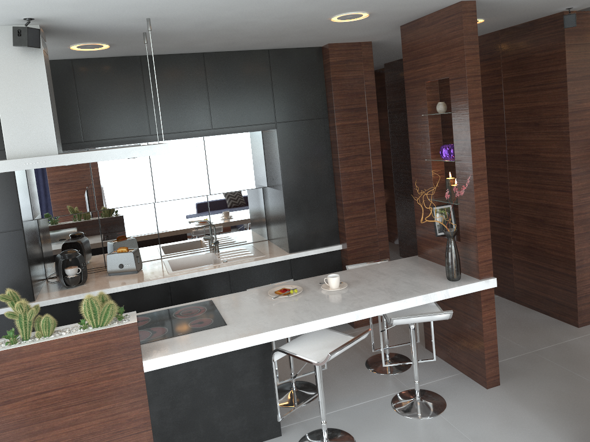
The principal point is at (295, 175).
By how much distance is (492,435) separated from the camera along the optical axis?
9.61 ft

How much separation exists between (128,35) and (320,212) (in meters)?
2.24

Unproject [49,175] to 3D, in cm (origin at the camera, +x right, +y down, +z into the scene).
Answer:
(-206, 0, 427)

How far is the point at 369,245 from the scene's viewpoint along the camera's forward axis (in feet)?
15.1

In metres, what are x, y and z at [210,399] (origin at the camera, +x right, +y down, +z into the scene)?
(-0.49, 1.30, 2.97)

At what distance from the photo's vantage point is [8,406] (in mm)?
2456

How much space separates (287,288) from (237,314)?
48 centimetres

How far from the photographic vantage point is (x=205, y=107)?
13.8 feet

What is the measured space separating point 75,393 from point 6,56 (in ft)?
5.78

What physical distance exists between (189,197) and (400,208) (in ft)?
10.1

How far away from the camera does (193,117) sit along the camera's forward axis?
4162 millimetres

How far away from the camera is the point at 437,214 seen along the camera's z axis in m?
3.72

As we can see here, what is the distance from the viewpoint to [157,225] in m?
4.78

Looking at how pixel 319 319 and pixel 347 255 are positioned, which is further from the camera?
pixel 347 255

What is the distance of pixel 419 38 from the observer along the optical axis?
3.63 m

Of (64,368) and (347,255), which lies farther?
(347,255)

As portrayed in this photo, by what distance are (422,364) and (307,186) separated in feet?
5.64

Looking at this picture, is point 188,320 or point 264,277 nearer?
point 188,320

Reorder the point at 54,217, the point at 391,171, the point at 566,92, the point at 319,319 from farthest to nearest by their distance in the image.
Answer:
the point at 391,171 > the point at 54,217 > the point at 566,92 > the point at 319,319

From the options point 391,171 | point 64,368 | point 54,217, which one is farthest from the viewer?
point 391,171

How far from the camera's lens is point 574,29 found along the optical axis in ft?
13.0

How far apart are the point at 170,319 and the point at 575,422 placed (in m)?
2.49

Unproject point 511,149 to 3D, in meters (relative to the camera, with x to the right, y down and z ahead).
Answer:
(1.97, -0.24, 4.64)
